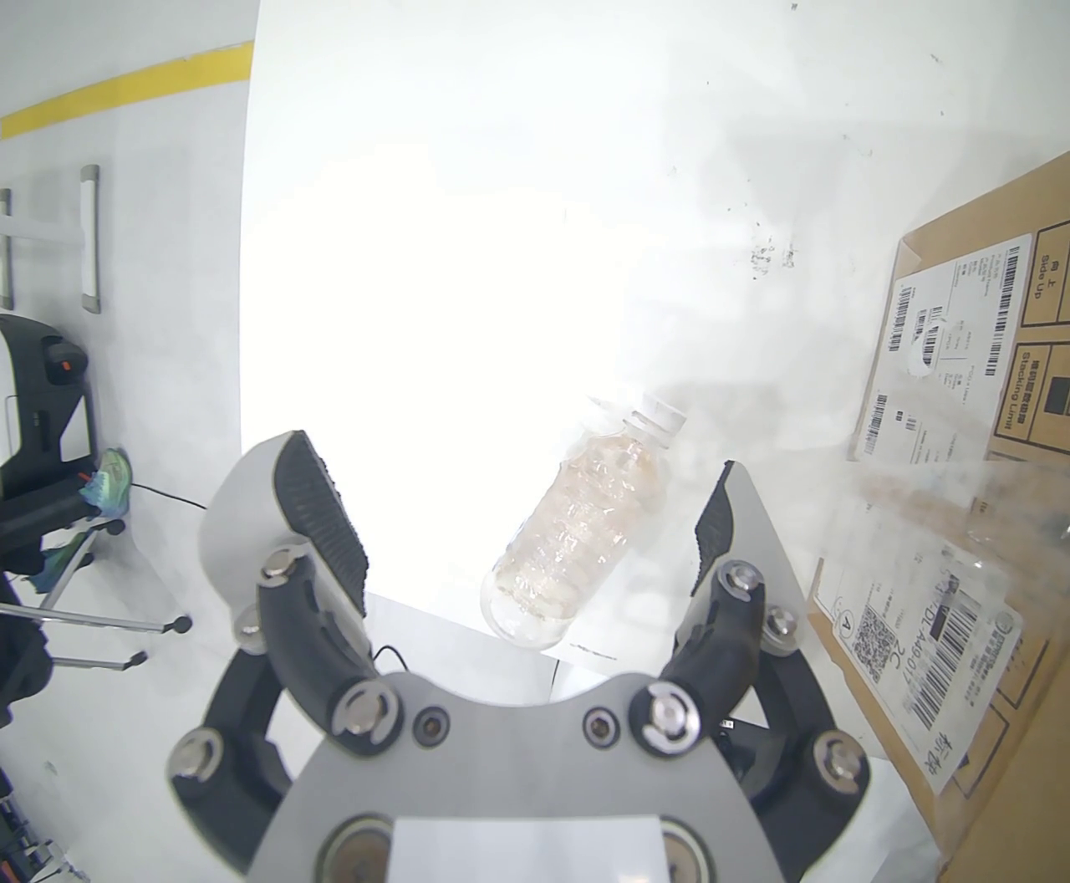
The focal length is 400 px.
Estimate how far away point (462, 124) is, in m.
0.26
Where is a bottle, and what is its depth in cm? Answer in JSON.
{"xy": [607, 488], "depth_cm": 27.5}
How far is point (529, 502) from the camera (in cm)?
30.2
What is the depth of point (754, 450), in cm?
25.0
